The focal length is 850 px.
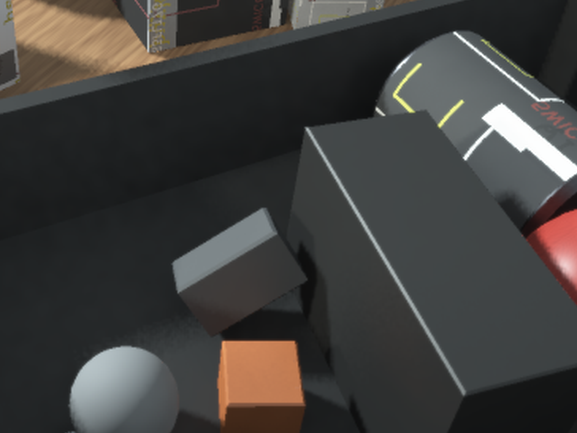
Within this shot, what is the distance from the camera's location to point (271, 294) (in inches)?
13.74

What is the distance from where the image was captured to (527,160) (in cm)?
36.5

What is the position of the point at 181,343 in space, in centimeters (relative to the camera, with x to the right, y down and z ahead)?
(-4.5, 5.3, 35.7)

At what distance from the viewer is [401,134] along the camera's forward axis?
1.112 feet

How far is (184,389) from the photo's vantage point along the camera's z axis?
1.121 feet

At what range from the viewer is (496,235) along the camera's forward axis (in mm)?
304

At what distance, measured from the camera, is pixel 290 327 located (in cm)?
37.1

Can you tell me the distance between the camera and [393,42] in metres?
0.44

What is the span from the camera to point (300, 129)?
1.459 ft

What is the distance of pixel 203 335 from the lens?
0.36m

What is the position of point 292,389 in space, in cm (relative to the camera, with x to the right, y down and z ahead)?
(0.1, 6.3, 31.4)
